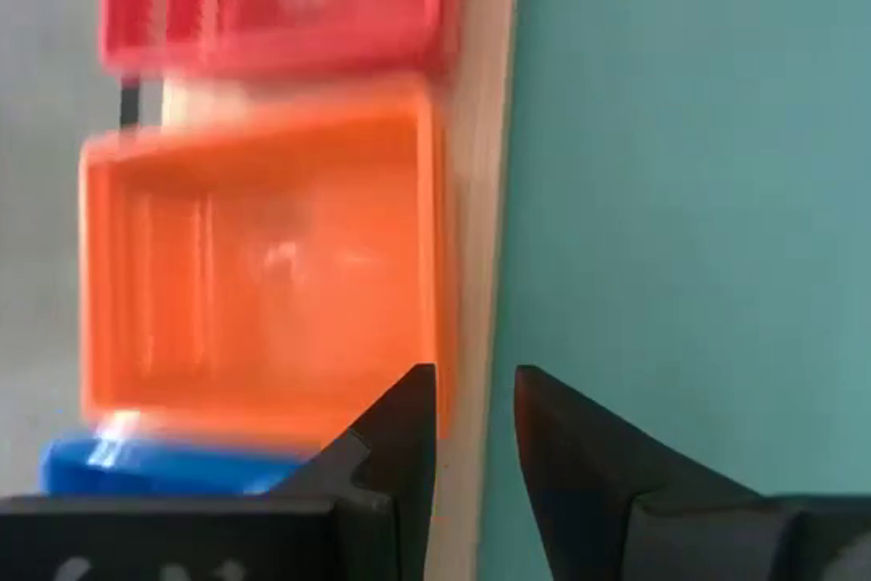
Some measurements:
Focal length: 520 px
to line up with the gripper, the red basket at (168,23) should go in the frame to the right.
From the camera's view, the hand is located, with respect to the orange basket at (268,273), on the right.
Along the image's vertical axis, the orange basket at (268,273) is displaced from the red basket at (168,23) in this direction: down.
